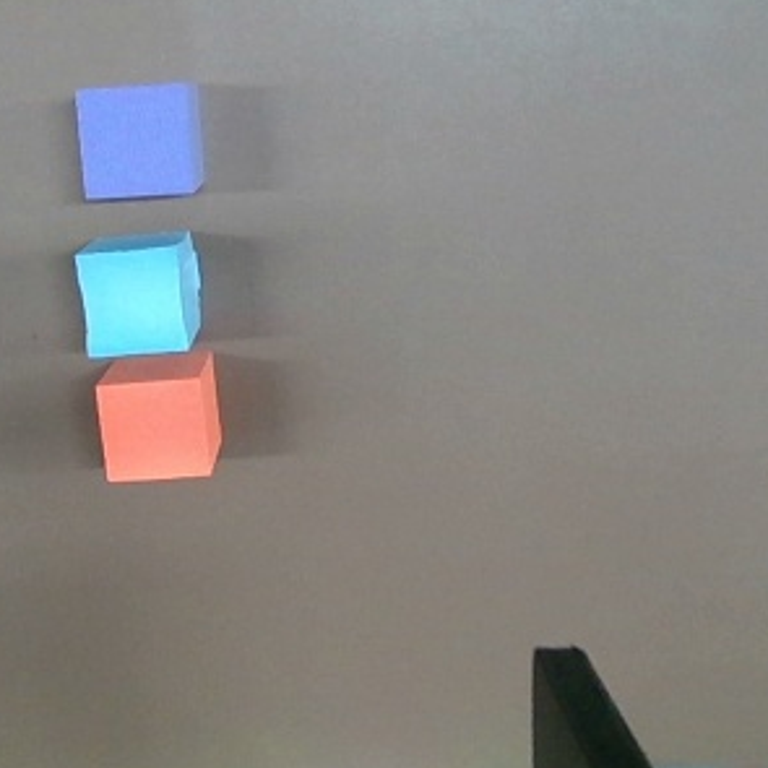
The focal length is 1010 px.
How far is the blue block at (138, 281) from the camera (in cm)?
57.6
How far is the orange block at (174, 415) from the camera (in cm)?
57.6
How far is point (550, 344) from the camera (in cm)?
62.5
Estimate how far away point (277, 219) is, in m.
0.61
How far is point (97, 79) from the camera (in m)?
0.60
